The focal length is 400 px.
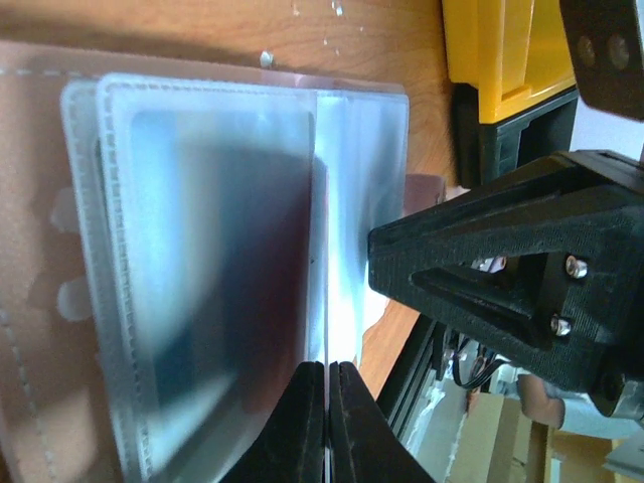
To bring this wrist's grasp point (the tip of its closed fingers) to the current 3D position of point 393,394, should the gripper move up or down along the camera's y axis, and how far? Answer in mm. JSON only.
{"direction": "down", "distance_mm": 72}

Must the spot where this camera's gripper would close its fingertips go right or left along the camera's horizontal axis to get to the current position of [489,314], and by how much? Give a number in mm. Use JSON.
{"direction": "right", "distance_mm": 58}

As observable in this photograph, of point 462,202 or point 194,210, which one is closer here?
point 194,210

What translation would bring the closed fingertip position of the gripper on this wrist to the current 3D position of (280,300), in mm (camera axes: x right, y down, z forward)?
(-12, -19, 11)

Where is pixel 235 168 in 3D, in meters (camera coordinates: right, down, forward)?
(-0.017, -0.015, 0.079)

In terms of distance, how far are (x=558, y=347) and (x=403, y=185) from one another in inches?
3.27

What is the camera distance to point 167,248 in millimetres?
66

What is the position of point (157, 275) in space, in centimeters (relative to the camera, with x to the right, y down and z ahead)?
(-2.7, 0.5, 6.6)

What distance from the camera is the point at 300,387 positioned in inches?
3.07

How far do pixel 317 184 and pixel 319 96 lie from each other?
0.024 m

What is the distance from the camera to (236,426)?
98 mm

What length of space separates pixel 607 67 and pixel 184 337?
0.146 meters

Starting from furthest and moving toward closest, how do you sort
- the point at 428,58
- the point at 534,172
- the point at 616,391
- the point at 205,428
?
the point at 428,58 > the point at 534,172 > the point at 616,391 > the point at 205,428

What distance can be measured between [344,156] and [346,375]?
0.067m

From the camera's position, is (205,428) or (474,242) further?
(474,242)

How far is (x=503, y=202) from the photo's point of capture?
14.2 centimetres

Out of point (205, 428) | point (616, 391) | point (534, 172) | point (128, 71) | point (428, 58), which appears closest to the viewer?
point (128, 71)

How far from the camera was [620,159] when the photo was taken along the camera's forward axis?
0.470ft

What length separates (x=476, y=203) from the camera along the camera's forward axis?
0.141m

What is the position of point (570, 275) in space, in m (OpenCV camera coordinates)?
(0.074, 0.010, 0.115)

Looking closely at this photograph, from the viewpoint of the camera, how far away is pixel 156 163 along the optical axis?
0.198 ft

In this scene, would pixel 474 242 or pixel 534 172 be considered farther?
pixel 534 172

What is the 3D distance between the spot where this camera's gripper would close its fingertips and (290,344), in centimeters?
2.1

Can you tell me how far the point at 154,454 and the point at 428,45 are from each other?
0.682ft

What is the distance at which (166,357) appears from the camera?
7.2 cm

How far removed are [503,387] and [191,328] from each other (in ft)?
5.378

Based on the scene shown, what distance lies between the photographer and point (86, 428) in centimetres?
6.5
